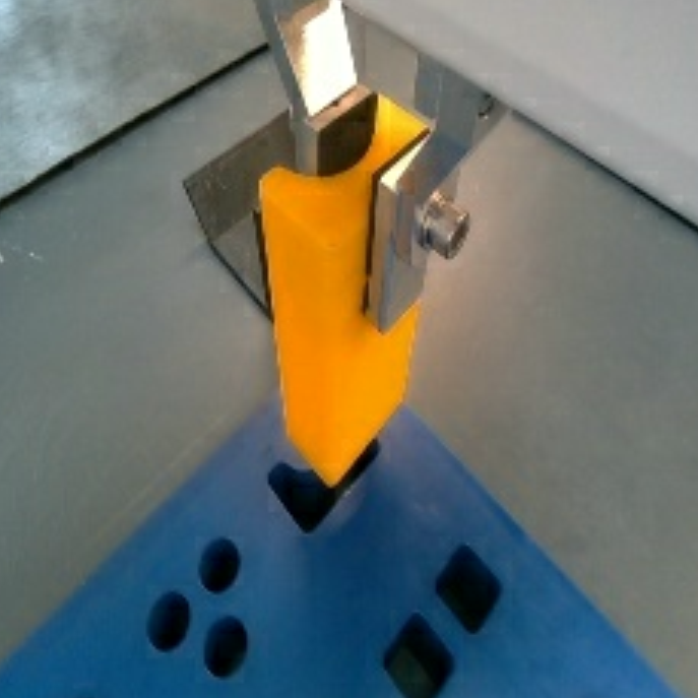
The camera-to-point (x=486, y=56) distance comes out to 7 centimeters.
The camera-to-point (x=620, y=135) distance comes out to 7 centimeters.
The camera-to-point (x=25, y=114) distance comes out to 39 centimeters.
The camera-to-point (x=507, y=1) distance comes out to 7 centimeters.
